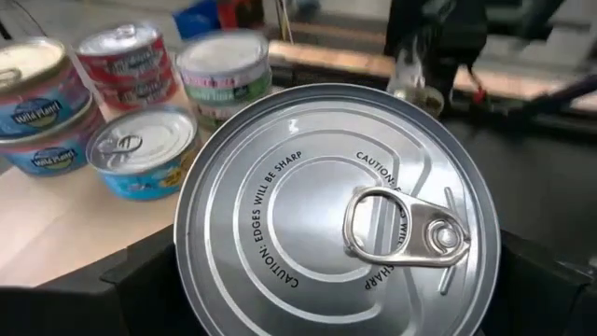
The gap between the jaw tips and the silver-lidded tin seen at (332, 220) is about 2.8 centimeters.
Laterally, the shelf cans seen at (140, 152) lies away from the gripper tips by 13.0 centimeters left.
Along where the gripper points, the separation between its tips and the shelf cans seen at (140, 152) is 11.7 centimeters.
